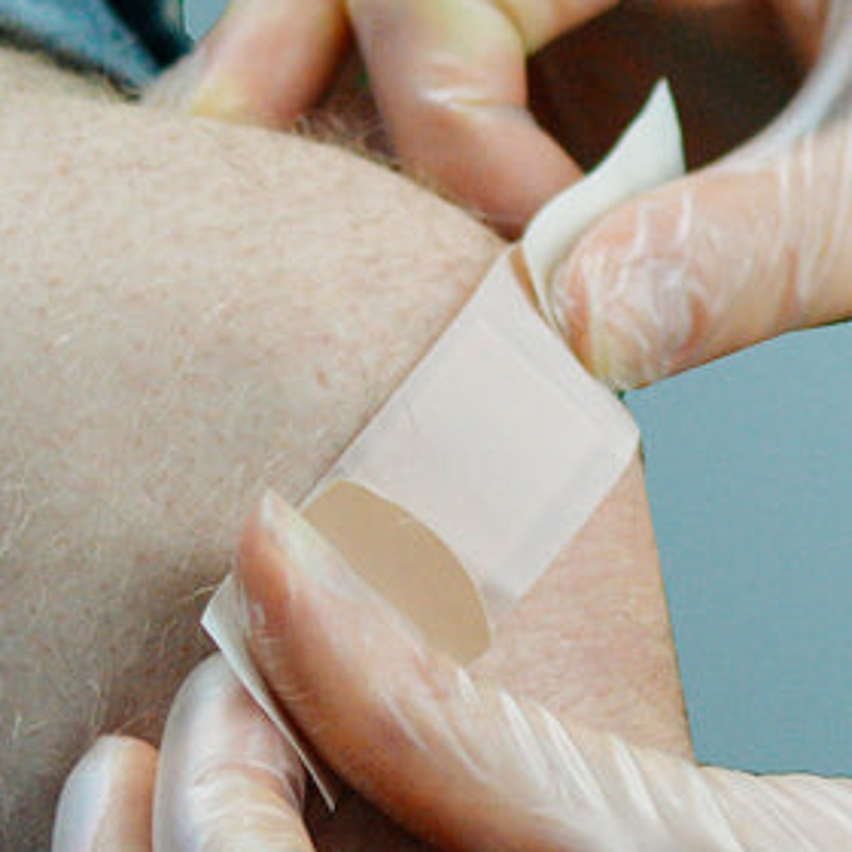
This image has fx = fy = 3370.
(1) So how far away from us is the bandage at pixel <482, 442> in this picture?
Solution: ~36.7 centimeters
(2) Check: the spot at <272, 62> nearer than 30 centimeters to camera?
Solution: no
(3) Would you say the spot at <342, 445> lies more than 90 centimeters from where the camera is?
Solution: no
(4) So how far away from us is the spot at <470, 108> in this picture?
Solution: ~43.6 centimeters
